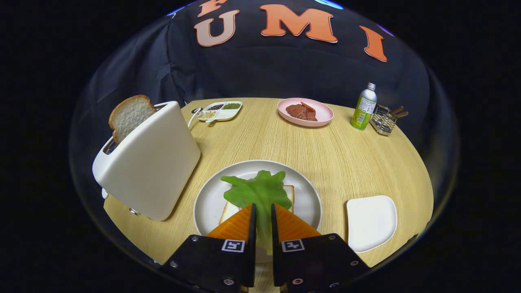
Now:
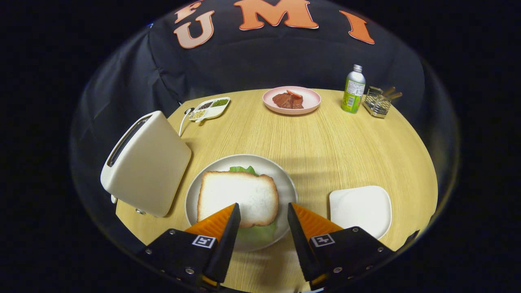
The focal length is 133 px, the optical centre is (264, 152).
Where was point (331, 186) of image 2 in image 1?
[346, 195]
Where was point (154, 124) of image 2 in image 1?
[167, 114]
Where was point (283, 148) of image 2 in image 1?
[300, 158]
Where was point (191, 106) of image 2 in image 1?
[200, 106]
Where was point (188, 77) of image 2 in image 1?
[199, 77]
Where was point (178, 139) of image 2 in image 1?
[189, 136]
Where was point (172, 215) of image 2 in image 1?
[173, 220]
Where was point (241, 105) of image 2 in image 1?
[254, 111]
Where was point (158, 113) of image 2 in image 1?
[174, 103]
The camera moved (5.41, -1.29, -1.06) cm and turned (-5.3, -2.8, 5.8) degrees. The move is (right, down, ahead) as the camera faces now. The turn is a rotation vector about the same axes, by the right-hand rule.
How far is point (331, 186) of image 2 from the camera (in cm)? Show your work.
In image 1: (346, 195)
Lens distortion: too large to triangulate
Depth by eye ≈ 23.0 cm
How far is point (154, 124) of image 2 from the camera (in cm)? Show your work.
In image 1: (167, 114)
Lens distortion: too large to triangulate
Depth by eye ≈ 19.2 cm
